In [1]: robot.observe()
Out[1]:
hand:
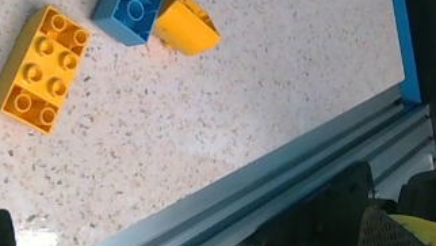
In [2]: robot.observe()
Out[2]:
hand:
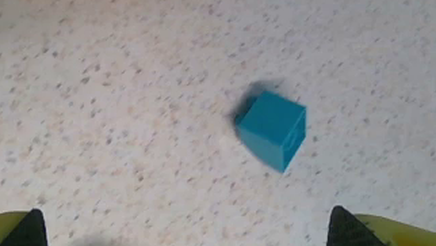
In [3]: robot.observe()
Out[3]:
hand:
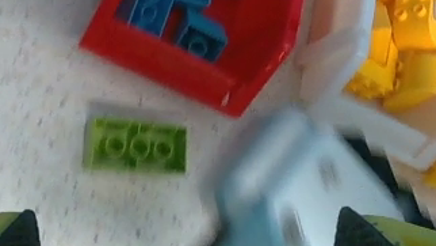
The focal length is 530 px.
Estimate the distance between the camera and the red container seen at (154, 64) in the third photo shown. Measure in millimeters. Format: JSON {"value_mm": 340}
